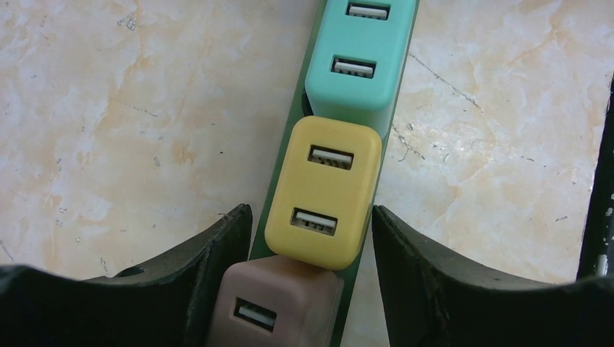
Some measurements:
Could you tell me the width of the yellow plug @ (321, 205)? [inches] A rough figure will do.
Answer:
1 inch
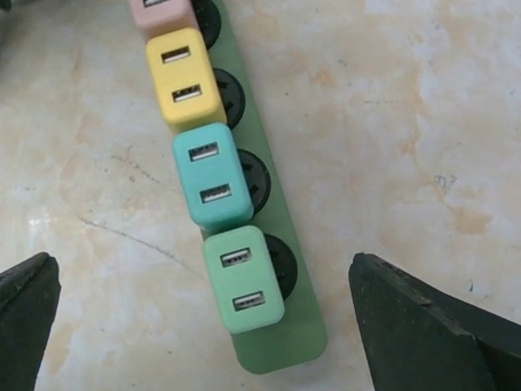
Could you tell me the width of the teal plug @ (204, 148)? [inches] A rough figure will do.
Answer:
1 inch
